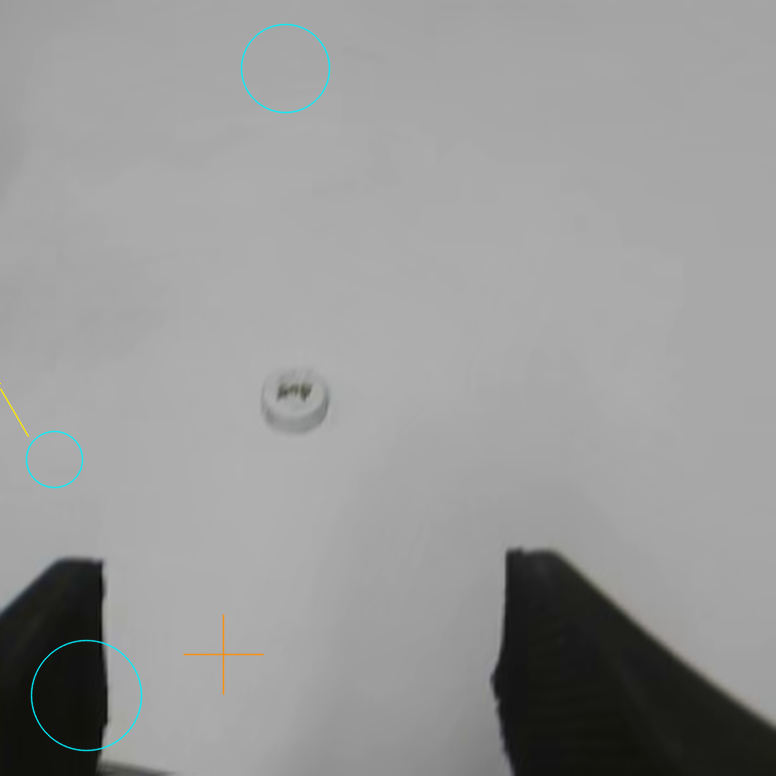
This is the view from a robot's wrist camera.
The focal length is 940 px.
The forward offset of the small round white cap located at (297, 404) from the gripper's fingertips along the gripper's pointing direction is 0.29 m.
